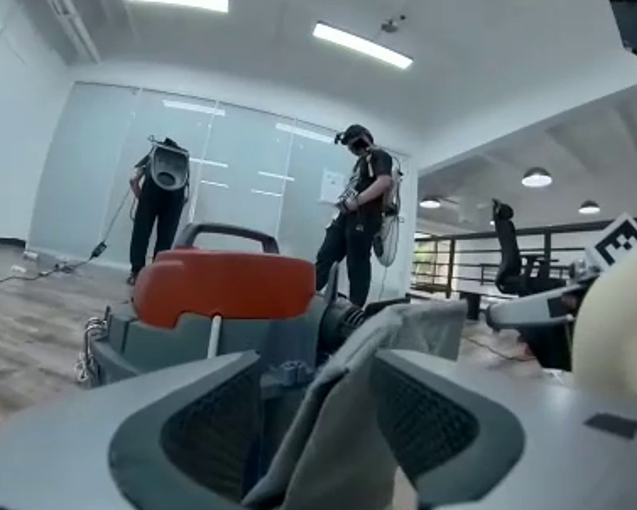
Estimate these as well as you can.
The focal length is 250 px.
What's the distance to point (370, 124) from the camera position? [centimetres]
382.4 centimetres or so.

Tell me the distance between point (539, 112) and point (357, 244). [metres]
About 2.668 metres apart.

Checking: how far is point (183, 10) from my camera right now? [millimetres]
That's 2436 millimetres.

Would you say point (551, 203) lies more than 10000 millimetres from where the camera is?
no

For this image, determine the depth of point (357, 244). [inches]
Close to 78.9 inches.

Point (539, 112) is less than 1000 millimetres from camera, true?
no

